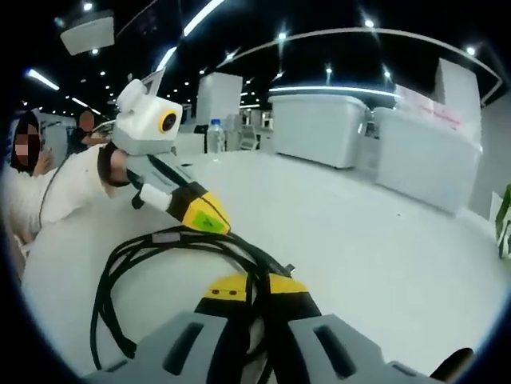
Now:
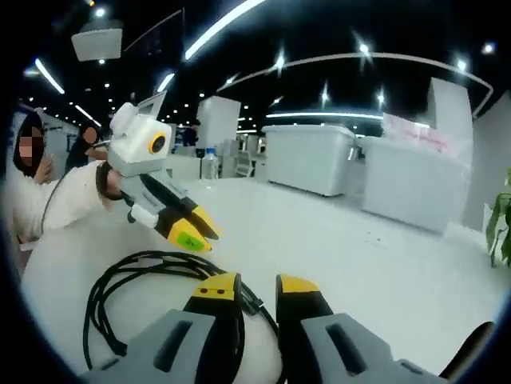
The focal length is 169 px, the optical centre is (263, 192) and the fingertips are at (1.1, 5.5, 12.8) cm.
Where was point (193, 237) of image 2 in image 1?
[212, 217]
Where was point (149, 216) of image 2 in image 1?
[162, 196]
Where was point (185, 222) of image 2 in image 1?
[201, 201]
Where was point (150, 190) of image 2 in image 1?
[160, 170]
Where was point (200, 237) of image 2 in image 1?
[218, 217]
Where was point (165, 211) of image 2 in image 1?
[179, 191]
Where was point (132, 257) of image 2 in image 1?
[139, 239]
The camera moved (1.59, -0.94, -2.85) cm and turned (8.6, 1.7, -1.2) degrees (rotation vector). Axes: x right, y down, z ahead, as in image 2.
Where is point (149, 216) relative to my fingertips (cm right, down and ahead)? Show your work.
Match in image 1: (162, 196)
Lens distortion: too large to triangulate
Estimated depth ≈ 14.9 cm
Right of the camera ≈ -12.1 cm
Down from the camera ≈ 2.5 cm
From the fingertips = (right, down, depth) - fingertips = (-12.1, 2.5, 14.9) - (1.1, 5.5, 12.8) = (-13.2, -3.0, 2.1) cm
Between the fingers? no
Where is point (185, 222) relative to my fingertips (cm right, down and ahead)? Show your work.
Match in image 1: (201, 201)
Lens distortion: small
Without the rotation = (201, 201) rotated by (-8.6, -1.7, 1.2) degrees = (194, 226)
Parallax in x = 194 - 185 = 9 px, too small to triangulate
Estimated depth ≈ 17.2 cm
Right of the camera ≈ -8.6 cm
Down from the camera ≈ 3.3 cm
From the fingertips = (right, down, depth) - fingertips = (-8.6, 3.3, 17.2) - (1.1, 5.5, 12.8) = (-9.7, -2.2, 4.4) cm
Between the fingers? no
